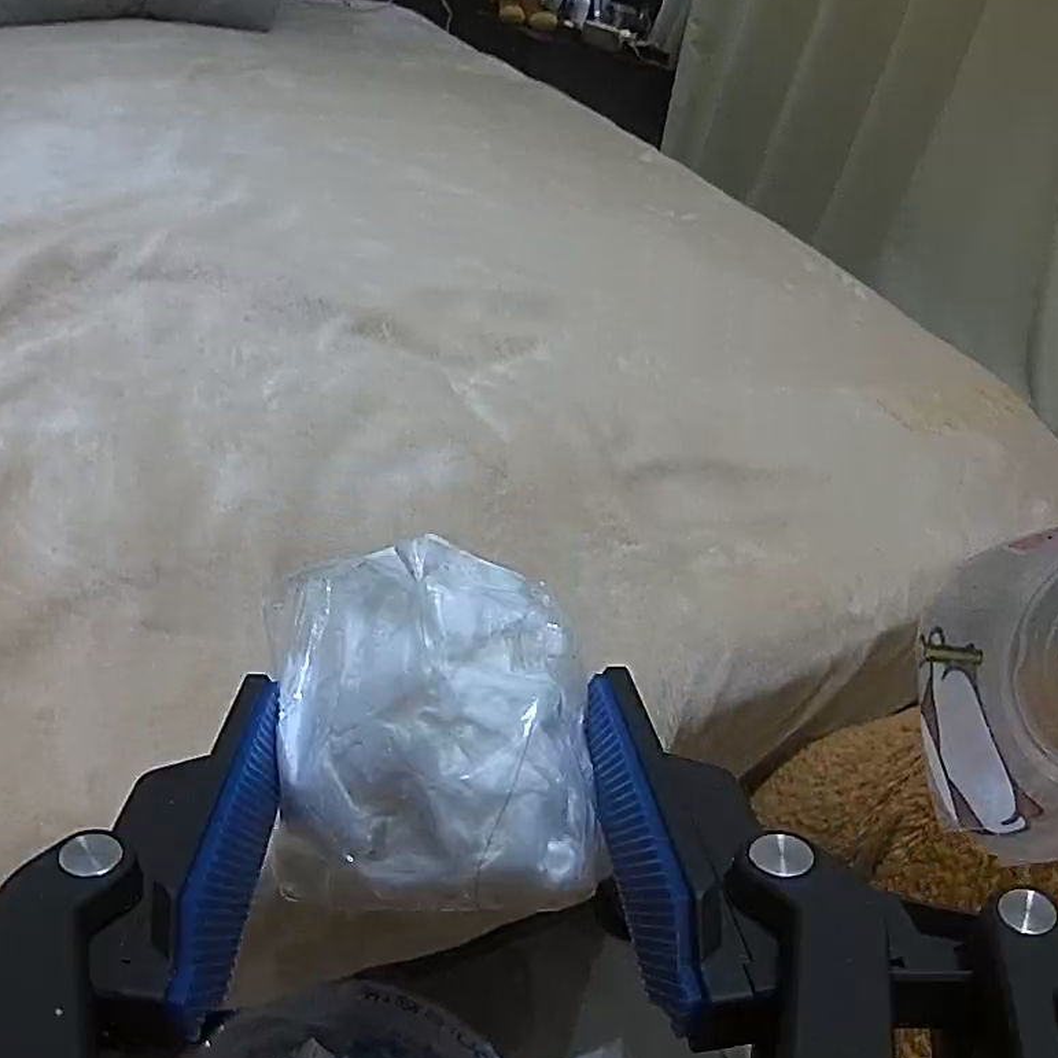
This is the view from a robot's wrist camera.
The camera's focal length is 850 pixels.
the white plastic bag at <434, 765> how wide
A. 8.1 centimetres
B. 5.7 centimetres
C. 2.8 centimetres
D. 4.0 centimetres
D. 4.0 centimetres
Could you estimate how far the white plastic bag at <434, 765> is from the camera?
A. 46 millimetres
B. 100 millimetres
B. 100 millimetres
